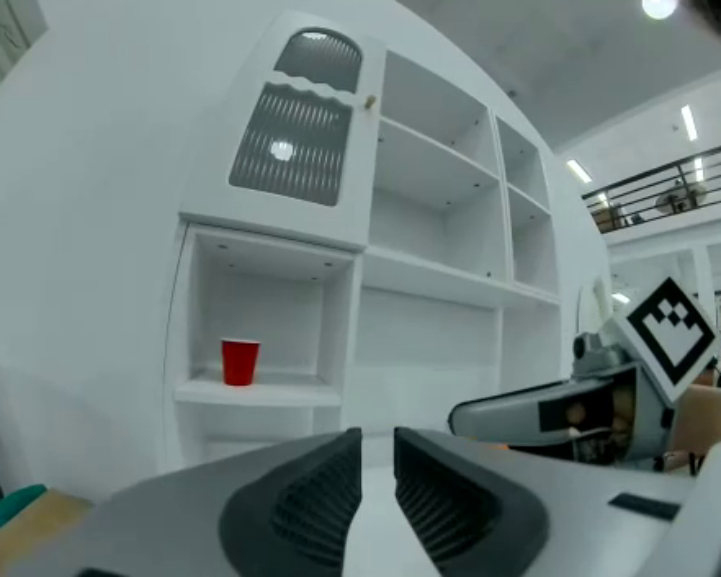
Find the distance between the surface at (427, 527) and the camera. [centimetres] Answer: Maybe 6.8 cm.
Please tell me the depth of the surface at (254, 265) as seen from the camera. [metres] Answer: Approximately 0.485 m.
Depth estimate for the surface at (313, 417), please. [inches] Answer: The depth is 21.7 in.
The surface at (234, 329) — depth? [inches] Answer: It's about 20.9 in away.
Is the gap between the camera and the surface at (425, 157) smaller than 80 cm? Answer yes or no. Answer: Yes
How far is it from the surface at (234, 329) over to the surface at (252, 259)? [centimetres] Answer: The distance is about 19.0 cm.
